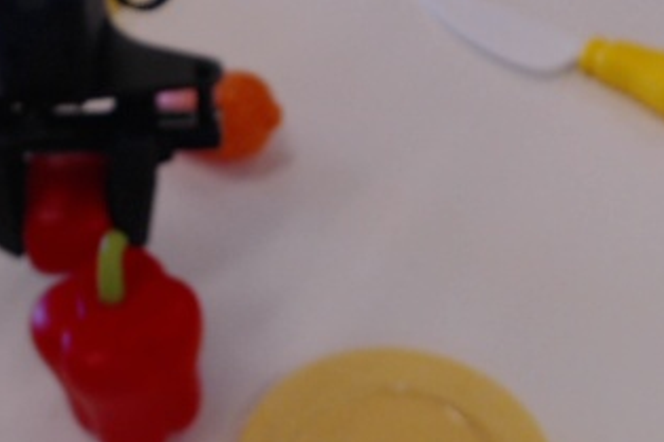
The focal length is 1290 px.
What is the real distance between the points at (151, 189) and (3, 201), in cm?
4.8
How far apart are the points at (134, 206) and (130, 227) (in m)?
0.010
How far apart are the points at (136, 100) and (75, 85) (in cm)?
2.4
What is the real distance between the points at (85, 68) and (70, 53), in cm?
0.7
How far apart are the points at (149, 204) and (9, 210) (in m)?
0.045
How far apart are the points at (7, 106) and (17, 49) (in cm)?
4.0
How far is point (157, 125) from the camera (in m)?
0.401
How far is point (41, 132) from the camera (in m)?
0.404
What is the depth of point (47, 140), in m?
0.406
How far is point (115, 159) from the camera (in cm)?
39.9
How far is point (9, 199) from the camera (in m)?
0.412
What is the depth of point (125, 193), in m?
0.409
